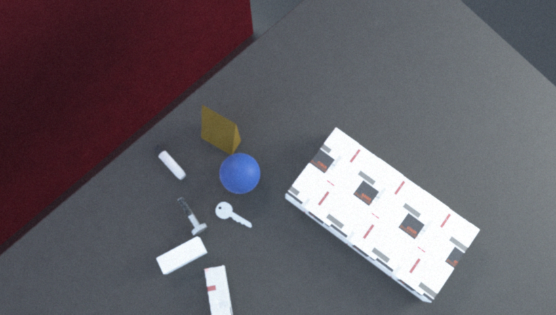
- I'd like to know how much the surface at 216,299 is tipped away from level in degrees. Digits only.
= 0
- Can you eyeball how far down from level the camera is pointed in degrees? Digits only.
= 77
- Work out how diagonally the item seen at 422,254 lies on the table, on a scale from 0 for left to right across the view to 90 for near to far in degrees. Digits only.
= 37
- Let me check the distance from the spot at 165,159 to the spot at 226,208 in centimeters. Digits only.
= 9.8
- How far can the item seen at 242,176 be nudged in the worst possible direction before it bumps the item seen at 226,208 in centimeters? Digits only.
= 1.8
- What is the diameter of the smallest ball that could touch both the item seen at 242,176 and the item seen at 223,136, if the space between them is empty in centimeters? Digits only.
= 1.0
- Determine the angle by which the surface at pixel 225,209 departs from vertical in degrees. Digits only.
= 90
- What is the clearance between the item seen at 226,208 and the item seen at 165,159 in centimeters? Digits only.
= 5.6
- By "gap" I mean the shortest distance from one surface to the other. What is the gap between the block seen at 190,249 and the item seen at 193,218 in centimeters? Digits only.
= 0.5
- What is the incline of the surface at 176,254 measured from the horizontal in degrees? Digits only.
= 0
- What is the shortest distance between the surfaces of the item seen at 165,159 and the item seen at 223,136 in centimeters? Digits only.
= 4.5
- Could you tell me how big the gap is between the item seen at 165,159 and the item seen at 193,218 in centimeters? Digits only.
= 2.4
